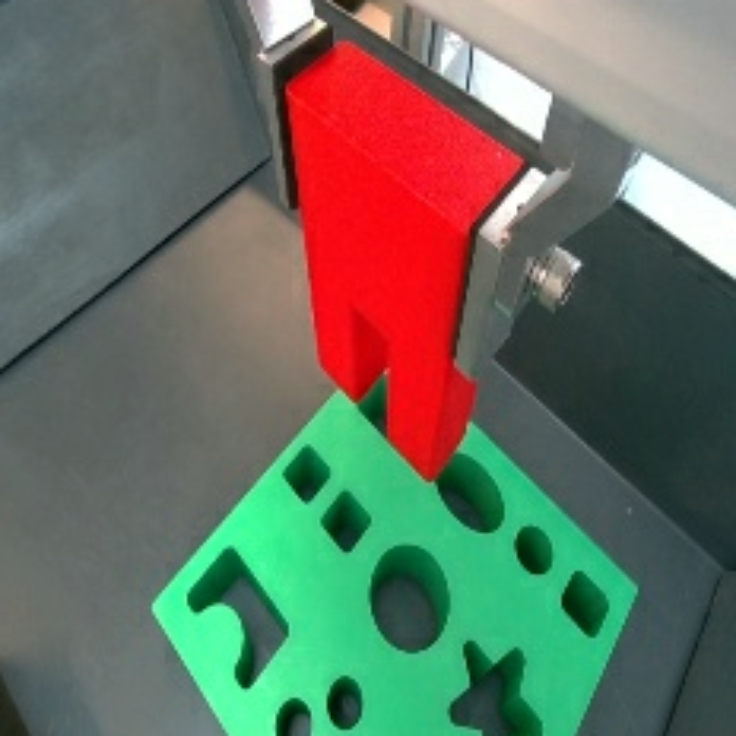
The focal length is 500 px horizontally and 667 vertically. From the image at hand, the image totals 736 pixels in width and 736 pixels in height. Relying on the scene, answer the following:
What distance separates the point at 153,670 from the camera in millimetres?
339

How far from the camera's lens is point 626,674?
0.355 m

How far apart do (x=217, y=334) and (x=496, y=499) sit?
27.3cm

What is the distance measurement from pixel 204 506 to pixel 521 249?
0.345 metres

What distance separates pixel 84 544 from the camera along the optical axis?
14.67 inches

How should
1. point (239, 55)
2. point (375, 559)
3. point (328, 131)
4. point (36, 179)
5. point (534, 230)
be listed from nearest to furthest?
point (534, 230) < point (328, 131) < point (375, 559) < point (36, 179) < point (239, 55)

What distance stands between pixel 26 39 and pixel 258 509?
39.0 centimetres

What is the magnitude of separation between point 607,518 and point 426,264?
354 mm

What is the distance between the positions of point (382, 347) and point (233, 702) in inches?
7.89

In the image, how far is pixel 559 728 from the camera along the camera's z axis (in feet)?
0.964

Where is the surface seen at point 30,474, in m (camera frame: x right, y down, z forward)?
(-0.275, 0.065, 0.395)

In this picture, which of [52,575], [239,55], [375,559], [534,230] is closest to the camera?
[534,230]

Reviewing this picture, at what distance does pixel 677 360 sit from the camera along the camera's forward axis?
1.128 ft

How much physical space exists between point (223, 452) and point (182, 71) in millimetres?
317

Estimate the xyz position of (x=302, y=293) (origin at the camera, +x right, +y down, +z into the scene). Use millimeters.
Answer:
(-65, -56, 492)

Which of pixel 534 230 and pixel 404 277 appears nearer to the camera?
pixel 534 230

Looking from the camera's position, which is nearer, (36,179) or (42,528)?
(42,528)

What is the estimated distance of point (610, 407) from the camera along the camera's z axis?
40.0 centimetres

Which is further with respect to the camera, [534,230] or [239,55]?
[239,55]

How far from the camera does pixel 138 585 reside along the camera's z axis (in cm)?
36.2

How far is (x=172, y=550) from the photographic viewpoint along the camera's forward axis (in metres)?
0.374

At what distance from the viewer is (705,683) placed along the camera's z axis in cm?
33.8

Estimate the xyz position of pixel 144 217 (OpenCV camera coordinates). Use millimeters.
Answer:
(-228, -116, 498)
